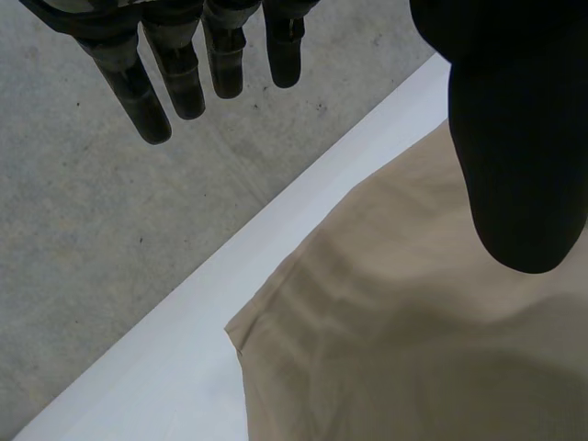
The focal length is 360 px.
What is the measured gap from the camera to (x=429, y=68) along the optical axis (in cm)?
74.5

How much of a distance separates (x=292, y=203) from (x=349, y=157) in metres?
0.119

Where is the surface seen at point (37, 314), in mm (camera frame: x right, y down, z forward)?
(-392, 139, 544)

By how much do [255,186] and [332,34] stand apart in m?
0.347

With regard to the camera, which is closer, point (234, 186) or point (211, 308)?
point (211, 308)

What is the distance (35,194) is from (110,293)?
0.614 feet

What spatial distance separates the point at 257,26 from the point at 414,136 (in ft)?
1.255

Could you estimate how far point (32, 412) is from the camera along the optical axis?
0.549 metres

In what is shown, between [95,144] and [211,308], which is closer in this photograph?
[211,308]

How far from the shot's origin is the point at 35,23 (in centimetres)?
51.8

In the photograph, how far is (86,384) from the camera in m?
0.519

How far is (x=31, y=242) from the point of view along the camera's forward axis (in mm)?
534

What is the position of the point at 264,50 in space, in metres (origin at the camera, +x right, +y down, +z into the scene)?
(-0.057, -0.320, 0.663)

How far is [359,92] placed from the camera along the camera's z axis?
0.758m

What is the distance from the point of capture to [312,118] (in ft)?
2.347

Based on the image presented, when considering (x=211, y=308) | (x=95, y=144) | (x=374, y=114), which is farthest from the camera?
(x=374, y=114)

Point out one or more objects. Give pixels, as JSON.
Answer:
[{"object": "table", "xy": [165, 367]}]

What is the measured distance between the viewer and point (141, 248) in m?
0.600
